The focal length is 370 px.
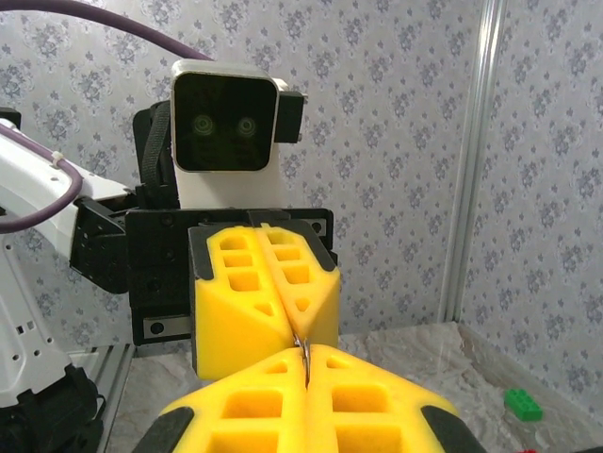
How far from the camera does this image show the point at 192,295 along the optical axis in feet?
0.435

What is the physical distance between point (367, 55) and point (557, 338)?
2.086 ft

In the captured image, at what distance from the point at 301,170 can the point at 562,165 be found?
470 millimetres

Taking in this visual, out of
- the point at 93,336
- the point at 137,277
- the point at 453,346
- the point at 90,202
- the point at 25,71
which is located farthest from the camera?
the point at 453,346

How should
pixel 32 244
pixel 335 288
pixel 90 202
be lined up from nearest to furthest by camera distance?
1. pixel 335 288
2. pixel 90 202
3. pixel 32 244

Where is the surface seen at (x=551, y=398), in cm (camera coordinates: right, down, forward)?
(42.5, 29.3, 62.2)

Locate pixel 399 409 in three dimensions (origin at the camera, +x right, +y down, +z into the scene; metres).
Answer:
(0.017, 0.031, 0.063)

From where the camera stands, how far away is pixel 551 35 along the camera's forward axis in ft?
2.130

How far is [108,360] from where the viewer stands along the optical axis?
2.226 feet

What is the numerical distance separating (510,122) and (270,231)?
763mm

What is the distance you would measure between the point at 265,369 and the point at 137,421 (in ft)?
1.892

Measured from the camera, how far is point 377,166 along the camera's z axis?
788mm

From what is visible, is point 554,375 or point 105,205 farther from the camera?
point 554,375

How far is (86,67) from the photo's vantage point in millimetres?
605

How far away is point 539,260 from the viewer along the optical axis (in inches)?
27.03

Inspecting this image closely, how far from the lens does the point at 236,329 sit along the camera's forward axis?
0.108 meters

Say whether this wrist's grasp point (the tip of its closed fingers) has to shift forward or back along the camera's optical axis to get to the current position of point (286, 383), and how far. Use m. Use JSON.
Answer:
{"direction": "back", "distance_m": 0.021}

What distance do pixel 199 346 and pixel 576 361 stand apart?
0.734 metres

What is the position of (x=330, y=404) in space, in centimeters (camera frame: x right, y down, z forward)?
(0.5, 3.2, 6.5)

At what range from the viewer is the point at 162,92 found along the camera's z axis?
2.111ft

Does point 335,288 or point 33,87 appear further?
point 33,87

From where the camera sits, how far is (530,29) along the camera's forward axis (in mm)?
688

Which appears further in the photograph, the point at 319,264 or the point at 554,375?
the point at 554,375

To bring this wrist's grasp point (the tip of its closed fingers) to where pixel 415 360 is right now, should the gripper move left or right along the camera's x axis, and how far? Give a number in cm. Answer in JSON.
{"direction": "right", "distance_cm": 21.8}

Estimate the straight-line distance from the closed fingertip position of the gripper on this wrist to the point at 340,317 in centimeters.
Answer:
78.5

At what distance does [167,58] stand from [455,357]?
77.5 cm

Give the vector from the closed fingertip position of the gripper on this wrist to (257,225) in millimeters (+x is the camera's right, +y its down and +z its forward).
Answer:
(-20, -36, 66)
